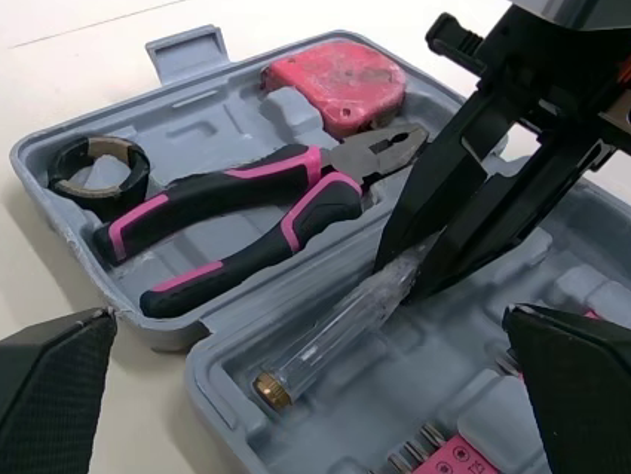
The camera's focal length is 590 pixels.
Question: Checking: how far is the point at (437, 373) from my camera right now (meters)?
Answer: 0.184

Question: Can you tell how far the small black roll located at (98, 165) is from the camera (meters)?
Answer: 0.238

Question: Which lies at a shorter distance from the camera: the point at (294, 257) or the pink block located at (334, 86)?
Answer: point at (294, 257)

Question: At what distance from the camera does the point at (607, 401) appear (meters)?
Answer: 0.075

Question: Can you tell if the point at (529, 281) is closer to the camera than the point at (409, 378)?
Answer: No

